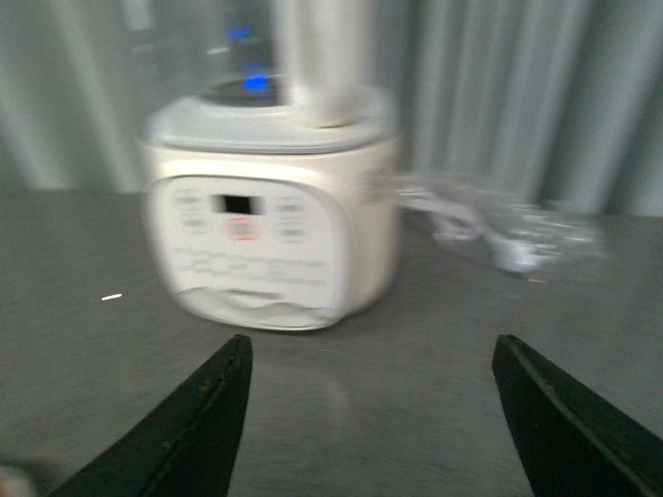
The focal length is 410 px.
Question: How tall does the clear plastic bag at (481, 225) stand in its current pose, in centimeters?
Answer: 4.7

